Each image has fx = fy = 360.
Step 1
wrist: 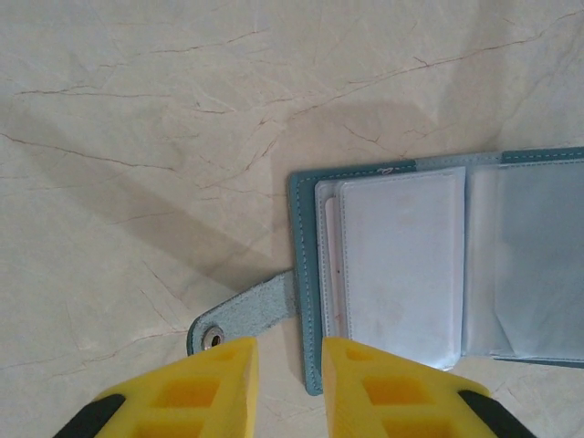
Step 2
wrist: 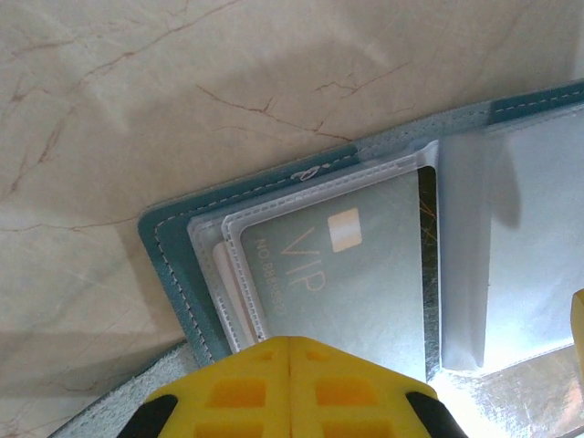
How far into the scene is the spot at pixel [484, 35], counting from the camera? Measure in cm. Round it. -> approximately 10 cm
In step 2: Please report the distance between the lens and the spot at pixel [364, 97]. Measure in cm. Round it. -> approximately 9 cm
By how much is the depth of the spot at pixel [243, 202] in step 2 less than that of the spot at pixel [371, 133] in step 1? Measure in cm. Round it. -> 7 cm
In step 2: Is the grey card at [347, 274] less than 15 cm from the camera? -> yes
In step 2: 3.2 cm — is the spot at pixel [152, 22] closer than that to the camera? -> no
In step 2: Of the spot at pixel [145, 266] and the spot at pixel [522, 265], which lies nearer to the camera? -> the spot at pixel [145, 266]
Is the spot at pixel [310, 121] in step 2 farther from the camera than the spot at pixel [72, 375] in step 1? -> no
